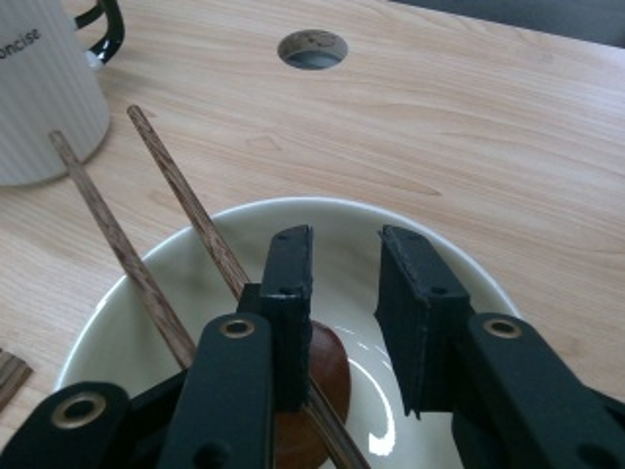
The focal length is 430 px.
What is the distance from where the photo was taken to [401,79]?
27.9 centimetres

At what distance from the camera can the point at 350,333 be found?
16.2cm

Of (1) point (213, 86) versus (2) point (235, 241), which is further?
(1) point (213, 86)

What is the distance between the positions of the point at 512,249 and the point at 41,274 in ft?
0.736

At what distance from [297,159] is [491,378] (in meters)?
0.192

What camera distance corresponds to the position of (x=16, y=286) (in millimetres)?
194

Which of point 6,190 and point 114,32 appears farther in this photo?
point 114,32

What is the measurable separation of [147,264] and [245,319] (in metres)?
0.062

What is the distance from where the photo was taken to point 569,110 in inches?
10.25

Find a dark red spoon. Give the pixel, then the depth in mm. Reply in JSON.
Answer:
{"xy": [333, 368], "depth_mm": 149}

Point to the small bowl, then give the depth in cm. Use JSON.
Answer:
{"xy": [190, 235], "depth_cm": 12.5}

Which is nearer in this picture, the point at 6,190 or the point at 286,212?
the point at 286,212

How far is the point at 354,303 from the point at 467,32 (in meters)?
0.252

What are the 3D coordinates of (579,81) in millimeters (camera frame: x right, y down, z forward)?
(175, -100, 277)

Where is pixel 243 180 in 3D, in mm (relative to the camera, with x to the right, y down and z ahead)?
(-37, -29, 230)

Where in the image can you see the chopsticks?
(122,239)

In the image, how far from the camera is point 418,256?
0.291 ft

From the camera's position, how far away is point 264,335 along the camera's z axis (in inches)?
2.69

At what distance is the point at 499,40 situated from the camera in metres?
0.304

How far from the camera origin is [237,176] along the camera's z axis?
0.760 feet
